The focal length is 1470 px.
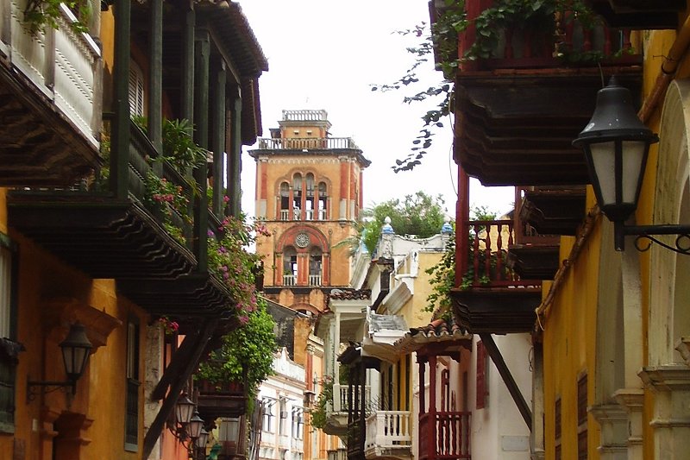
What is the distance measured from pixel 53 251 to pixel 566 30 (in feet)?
18.4

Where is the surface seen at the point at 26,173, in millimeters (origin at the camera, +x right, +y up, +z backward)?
(-2086, 367, -9594)

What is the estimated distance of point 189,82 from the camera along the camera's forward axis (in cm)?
1591

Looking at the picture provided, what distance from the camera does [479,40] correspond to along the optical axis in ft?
28.3

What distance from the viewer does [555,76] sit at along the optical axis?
8680mm

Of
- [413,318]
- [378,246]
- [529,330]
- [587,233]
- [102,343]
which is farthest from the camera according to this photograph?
[378,246]

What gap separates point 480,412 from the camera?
24.5 m

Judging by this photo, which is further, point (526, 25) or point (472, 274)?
point (472, 274)

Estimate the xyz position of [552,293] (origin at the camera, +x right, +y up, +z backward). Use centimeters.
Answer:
(197, -61, -1395)

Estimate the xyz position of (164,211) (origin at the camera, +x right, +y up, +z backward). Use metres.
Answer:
(-1.63, 0.17, -13.20)

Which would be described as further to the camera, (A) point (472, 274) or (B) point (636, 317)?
(A) point (472, 274)

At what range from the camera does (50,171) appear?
9.55m

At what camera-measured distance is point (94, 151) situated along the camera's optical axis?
9500 mm

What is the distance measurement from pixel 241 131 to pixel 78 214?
9884 mm

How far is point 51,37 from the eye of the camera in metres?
8.62

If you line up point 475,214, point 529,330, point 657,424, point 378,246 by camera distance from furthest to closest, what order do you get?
point 378,246
point 475,214
point 529,330
point 657,424

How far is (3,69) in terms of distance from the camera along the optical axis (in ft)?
24.2

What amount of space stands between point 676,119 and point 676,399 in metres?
1.48

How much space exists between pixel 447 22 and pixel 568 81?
126 cm

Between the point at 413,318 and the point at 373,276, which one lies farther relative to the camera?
the point at 373,276

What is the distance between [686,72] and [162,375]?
12.5 m

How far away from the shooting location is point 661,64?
769 cm

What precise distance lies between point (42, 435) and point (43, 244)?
166 cm
